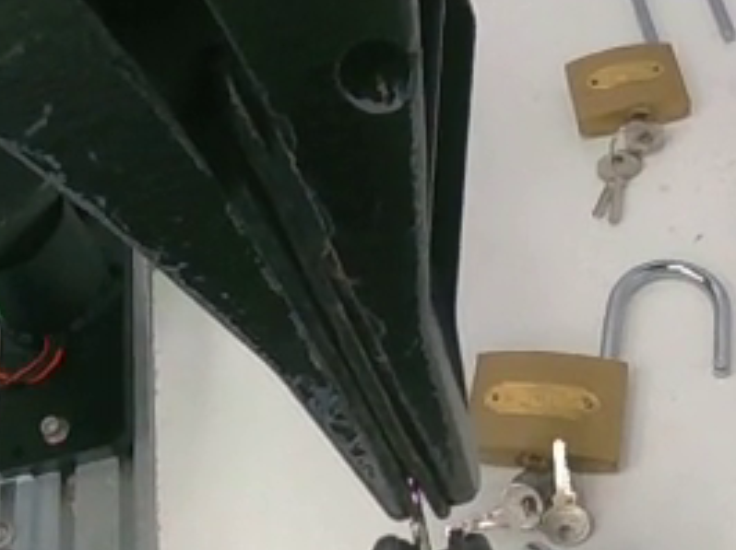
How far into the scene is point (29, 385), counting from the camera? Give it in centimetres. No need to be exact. 55 cm
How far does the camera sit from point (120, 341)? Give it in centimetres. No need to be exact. 54 cm
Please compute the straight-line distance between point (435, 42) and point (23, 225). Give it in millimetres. 376 mm
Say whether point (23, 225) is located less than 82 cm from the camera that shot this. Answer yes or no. yes
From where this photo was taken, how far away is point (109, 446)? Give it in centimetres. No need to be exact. 51 cm
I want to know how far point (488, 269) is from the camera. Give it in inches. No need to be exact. 21 in
